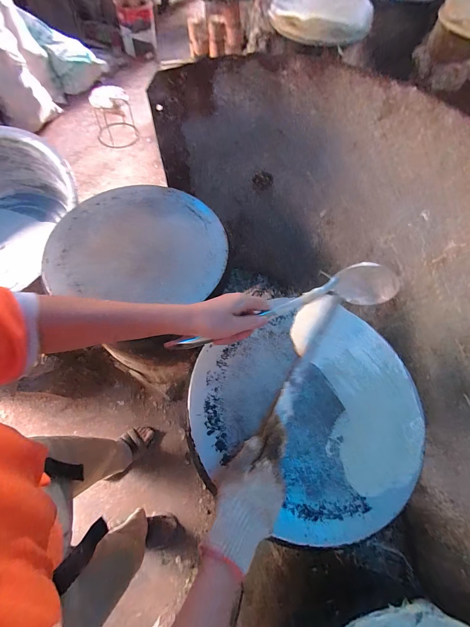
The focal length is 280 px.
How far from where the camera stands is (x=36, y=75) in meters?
1.935

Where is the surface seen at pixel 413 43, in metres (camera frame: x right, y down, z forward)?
(0.767, -1.170, 1.253)

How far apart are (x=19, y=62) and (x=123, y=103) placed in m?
0.614

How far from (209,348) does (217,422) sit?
0.123 meters

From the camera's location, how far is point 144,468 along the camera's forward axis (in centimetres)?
112.8

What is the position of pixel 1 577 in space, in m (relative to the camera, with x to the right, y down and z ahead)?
(-0.170, 0.191, 0.200)

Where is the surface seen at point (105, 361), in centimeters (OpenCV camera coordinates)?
(-60.2, 22.0, 128.7)

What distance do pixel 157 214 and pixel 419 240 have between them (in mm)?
659

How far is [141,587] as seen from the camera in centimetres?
96.3

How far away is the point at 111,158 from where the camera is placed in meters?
1.823

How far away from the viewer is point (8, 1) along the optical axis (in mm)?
1707

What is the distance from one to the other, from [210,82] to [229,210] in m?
0.458

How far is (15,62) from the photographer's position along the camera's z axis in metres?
1.613

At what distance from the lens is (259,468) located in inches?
13.78

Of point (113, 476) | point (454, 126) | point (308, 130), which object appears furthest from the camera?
point (113, 476)

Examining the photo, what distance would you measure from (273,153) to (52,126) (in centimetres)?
194.1

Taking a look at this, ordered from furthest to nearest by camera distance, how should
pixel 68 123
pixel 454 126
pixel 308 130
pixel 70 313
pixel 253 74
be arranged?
pixel 68 123
pixel 308 130
pixel 253 74
pixel 454 126
pixel 70 313

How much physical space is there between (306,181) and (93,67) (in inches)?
84.63

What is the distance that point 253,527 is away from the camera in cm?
31.7

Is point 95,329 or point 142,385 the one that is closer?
point 95,329

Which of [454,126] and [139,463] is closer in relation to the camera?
[454,126]

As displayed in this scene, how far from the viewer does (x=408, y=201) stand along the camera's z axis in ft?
2.494

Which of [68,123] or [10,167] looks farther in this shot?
[68,123]
